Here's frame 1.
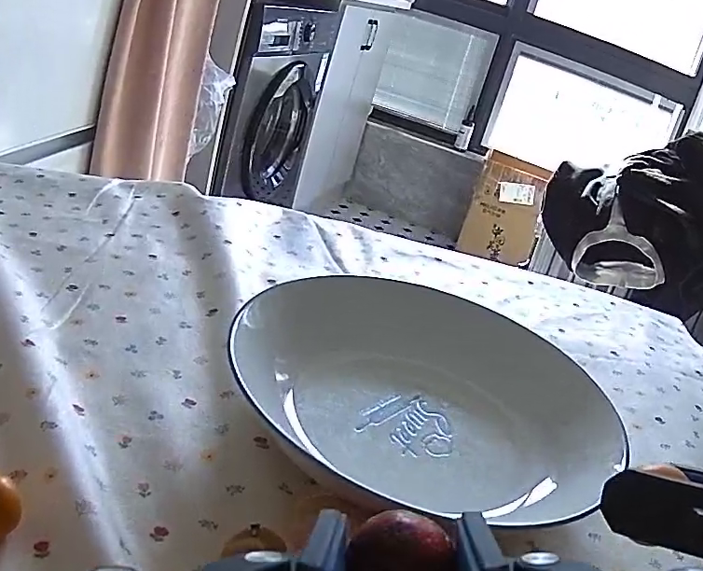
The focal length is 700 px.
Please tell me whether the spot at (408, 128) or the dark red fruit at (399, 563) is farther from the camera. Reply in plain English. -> Depth comparison of the spot at (408, 128) and the dark red fruit at (399, 563): the farther is the spot at (408, 128).
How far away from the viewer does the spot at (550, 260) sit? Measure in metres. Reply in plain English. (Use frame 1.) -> The estimated depth of the spot at (550, 260) from the camera is 1.39 m.
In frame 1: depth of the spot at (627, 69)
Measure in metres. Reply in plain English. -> The spot at (627, 69) is at a depth of 2.60 m.
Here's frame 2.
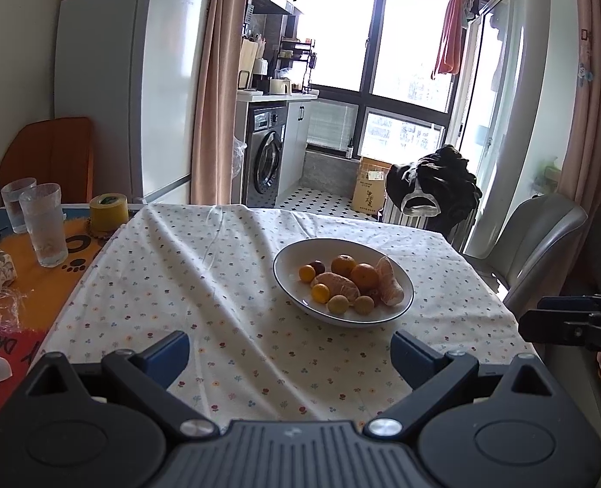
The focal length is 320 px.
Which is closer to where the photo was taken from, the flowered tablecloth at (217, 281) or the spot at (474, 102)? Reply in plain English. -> In the depth comparison of the flowered tablecloth at (217, 281) and the spot at (474, 102), the closer one is the flowered tablecloth at (217, 281).
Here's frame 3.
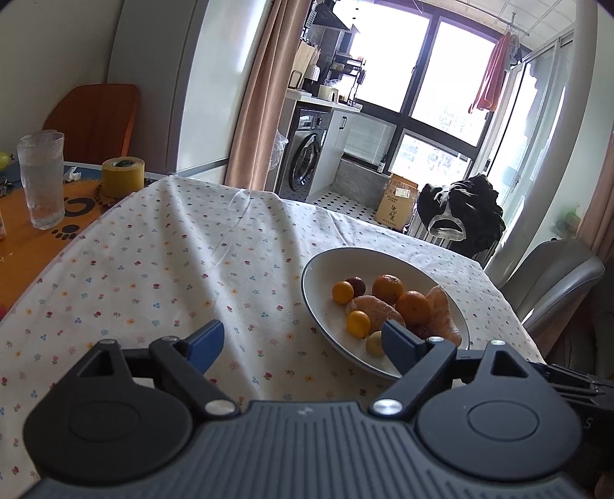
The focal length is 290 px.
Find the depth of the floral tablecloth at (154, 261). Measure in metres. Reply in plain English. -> From the viewpoint of this photo, the floral tablecloth at (154, 261) is 0.30 m away.
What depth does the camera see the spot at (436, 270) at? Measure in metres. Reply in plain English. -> From where the picture was taken, the spot at (436, 270) is about 0.48 m away.
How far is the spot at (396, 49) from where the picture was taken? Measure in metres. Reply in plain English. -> The spot at (396, 49) appears at a camera distance of 2.18 m.
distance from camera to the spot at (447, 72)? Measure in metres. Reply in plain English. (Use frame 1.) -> The camera depth at the spot at (447, 72) is 2.91 m.
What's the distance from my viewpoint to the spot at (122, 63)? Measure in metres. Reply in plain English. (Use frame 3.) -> The spot at (122, 63) has a depth from the camera of 0.78 m.
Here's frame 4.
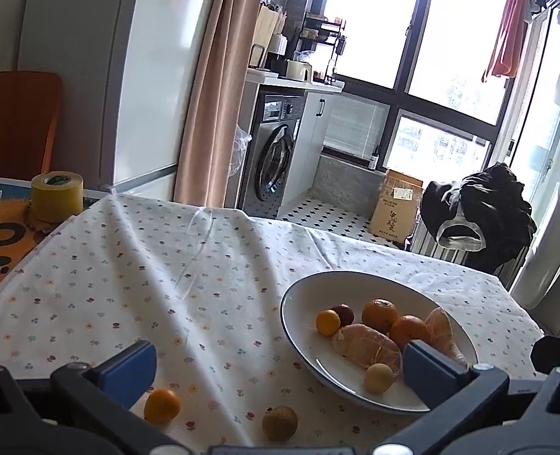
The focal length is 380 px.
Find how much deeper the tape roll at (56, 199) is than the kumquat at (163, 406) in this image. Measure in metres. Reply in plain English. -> Behind the kumquat at (163, 406), at a greater camera distance, sits the tape roll at (56, 199), by 0.21 m.
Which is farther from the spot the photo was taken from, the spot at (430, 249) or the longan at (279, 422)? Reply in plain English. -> Of the spot at (430, 249) and the longan at (279, 422), the one sitting further away is the spot at (430, 249).
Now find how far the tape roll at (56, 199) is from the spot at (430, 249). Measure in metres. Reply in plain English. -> The 3D distance between the spot at (430, 249) and the tape roll at (56, 199) comes to 1.26 m.
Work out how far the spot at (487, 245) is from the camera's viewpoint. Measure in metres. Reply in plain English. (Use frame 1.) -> The spot at (487, 245) lies at roughly 2.62 m from the camera.
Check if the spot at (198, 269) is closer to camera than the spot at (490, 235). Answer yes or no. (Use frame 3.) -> yes
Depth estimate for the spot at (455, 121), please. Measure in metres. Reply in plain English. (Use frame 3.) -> Seen from the camera, the spot at (455, 121) lies at a depth of 2.23 m.
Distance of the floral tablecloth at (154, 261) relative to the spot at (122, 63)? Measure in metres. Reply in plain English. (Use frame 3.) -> As the crow flies, the spot at (122, 63) to the floral tablecloth at (154, 261) is 1.07 m.
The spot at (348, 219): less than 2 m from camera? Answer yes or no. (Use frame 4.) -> no
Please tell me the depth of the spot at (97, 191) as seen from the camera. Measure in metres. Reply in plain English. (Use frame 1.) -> Relative to the camera, the spot at (97, 191) sits at a depth of 0.54 m.
